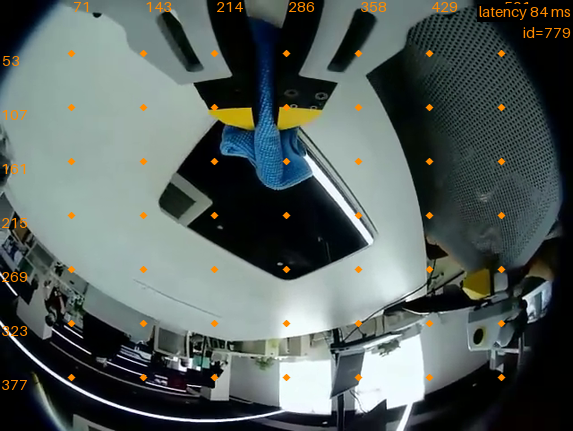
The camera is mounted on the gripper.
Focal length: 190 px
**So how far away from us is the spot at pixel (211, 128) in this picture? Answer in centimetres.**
12.5 cm

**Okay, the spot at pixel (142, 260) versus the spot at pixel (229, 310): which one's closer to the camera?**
the spot at pixel (142, 260)

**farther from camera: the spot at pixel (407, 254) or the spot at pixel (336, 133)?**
the spot at pixel (407, 254)

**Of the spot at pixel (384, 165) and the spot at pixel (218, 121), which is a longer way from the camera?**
the spot at pixel (384, 165)

